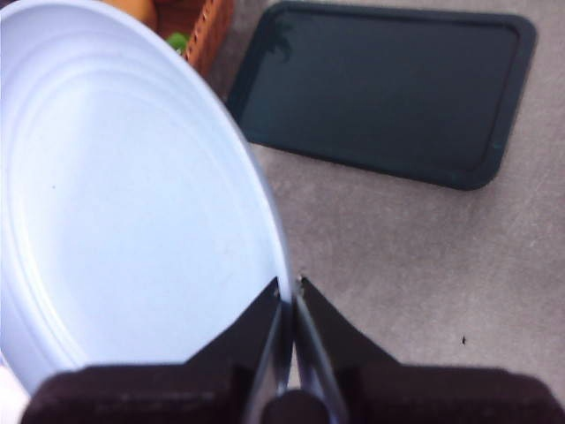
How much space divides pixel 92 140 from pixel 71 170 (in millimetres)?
20

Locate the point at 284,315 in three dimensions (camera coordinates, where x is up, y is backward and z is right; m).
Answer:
(-0.030, -0.114, -0.001)

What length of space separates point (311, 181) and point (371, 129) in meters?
0.07

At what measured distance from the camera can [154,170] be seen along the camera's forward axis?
6.17 inches

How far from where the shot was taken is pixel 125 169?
0.16 meters

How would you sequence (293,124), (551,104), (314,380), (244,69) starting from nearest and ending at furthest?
(314,380) → (551,104) → (293,124) → (244,69)

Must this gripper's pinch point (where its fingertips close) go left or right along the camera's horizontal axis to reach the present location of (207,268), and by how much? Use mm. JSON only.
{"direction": "left", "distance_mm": 34}

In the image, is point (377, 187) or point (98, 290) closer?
point (98, 290)

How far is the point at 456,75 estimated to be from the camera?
1.153 feet

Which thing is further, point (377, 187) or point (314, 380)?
point (377, 187)

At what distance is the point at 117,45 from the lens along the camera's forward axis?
0.464 ft

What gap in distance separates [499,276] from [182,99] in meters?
0.27

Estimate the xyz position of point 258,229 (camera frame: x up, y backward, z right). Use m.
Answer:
(-0.006, -0.139, -0.011)

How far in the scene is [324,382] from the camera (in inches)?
3.29

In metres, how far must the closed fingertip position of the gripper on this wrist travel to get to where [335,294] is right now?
0.22

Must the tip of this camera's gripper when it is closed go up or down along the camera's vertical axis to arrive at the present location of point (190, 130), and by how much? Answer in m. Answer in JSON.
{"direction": "up", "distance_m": 0.058}

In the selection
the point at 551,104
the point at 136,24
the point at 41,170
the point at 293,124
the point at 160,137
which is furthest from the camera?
the point at 293,124

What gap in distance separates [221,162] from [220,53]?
0.36m

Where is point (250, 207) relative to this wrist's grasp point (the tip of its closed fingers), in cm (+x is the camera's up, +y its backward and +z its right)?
(3.1, -1.5, -1.5)

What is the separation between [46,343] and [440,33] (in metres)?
0.39

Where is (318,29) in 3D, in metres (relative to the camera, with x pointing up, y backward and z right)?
(0.188, -0.414, 0.030)

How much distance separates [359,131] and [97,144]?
0.822 feet

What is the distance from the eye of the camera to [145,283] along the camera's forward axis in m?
0.17

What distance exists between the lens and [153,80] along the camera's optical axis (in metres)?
0.14

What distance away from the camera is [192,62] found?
38.0 cm

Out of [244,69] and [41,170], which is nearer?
[41,170]

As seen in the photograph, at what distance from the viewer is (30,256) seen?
0.644 ft
